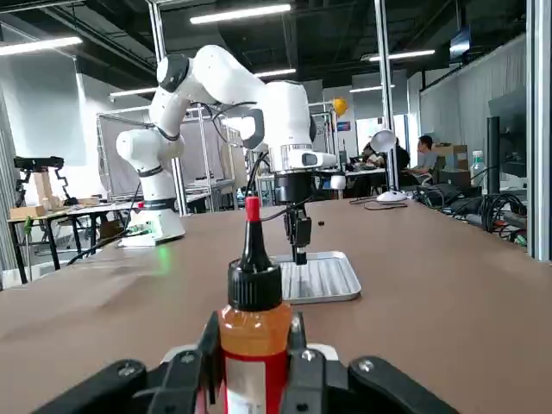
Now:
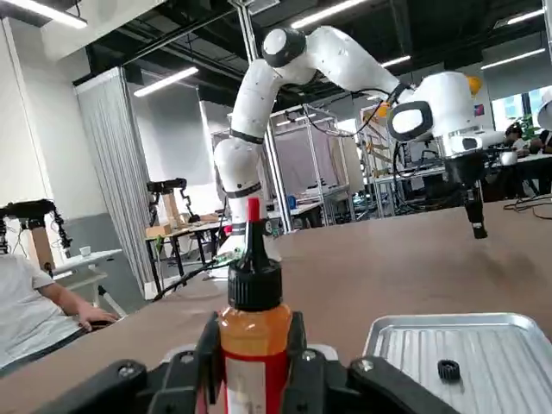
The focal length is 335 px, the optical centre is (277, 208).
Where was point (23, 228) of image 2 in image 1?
out of view
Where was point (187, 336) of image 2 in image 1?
[121, 281]
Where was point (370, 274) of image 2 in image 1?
hidden
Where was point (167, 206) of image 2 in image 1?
[40, 186]
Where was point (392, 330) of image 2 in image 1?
hidden
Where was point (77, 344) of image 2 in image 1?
[7, 294]
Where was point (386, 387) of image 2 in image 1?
on the gripper
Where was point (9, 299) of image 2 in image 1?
out of view
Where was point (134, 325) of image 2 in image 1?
[62, 279]
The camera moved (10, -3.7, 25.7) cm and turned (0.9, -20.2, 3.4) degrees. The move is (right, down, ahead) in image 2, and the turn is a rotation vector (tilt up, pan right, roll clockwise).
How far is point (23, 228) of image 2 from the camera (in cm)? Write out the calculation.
Same point in image 1: out of view, so can't triangulate
Depth ~ 216.8 cm
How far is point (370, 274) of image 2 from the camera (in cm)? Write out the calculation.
Same point in image 1: hidden, so can't triangulate
Depth ~ 75.4 cm
